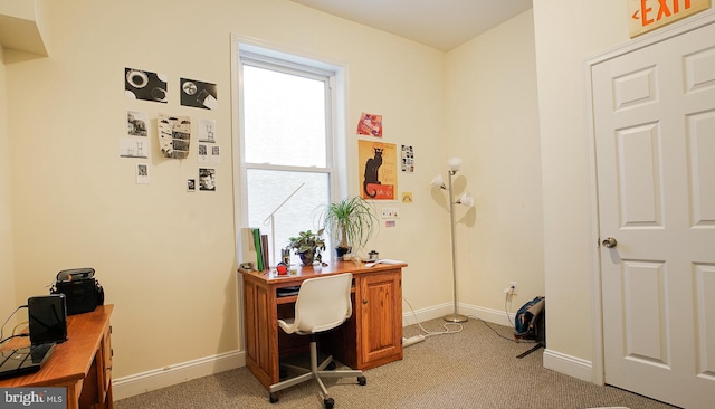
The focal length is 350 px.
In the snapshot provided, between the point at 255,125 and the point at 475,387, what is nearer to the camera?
the point at 475,387

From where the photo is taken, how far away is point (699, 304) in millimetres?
1922

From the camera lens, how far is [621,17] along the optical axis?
2.19 meters

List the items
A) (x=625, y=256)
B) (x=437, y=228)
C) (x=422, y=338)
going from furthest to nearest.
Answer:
(x=437, y=228)
(x=422, y=338)
(x=625, y=256)

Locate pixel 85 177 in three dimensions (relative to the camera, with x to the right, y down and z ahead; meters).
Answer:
(-1.72, -0.17, 2.23)

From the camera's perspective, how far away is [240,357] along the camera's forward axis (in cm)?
270

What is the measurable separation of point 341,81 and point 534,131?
187 cm

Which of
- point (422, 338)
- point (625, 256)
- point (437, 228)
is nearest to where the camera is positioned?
point (625, 256)

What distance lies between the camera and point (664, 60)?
2.02 metres

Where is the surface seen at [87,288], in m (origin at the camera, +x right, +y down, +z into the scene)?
(-1.44, 0.45, 1.89)

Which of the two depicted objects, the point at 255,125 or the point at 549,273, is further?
the point at 255,125

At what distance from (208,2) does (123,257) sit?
1.94 m

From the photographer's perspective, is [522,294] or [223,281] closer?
[223,281]

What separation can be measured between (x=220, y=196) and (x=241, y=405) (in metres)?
1.43

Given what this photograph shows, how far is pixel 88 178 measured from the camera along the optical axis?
2.24 metres

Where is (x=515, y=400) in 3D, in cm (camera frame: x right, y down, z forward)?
(94, 117, 212)

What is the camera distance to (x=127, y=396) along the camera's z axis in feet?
7.50

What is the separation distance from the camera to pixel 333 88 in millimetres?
3436

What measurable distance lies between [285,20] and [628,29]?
8.10ft

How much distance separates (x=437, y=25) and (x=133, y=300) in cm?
353

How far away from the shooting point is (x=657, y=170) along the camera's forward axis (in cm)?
207

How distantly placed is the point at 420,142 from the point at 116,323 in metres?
3.10

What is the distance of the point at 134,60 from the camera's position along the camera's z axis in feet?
7.89
